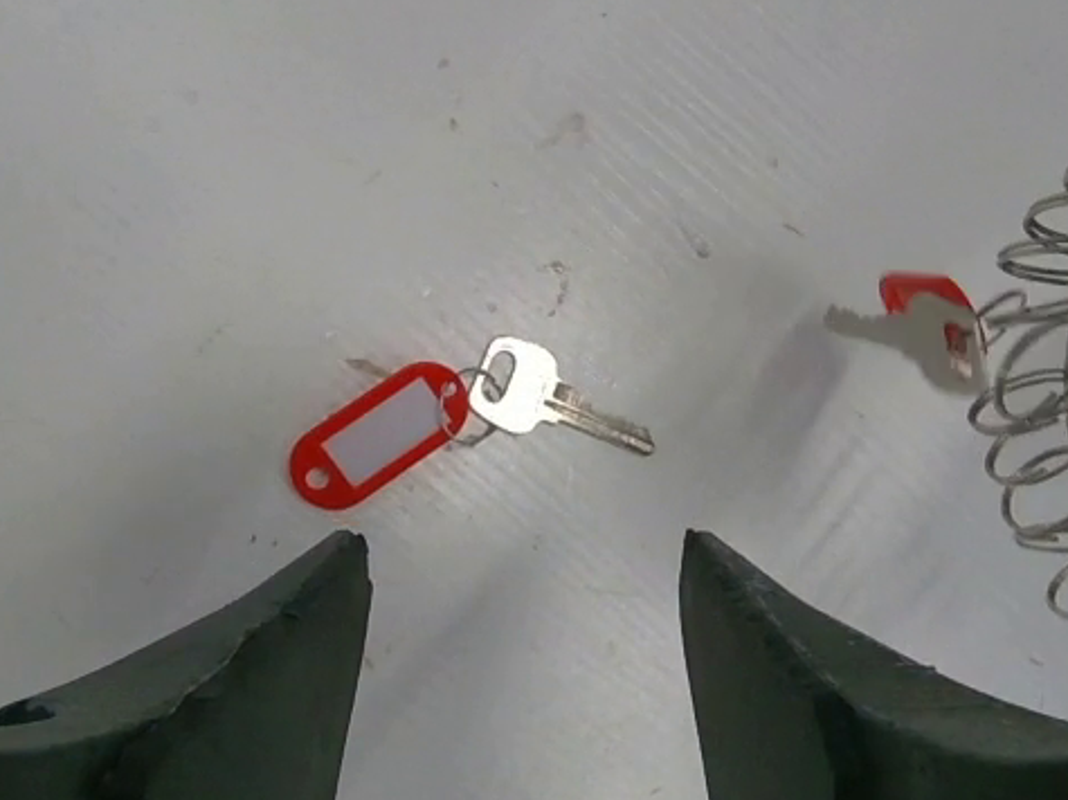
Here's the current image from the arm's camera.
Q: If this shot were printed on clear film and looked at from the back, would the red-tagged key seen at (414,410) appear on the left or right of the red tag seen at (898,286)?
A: right
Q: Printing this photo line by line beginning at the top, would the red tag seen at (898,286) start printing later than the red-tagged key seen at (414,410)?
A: no
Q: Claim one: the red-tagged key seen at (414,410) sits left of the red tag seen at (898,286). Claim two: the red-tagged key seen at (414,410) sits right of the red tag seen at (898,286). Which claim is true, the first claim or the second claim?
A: the first claim
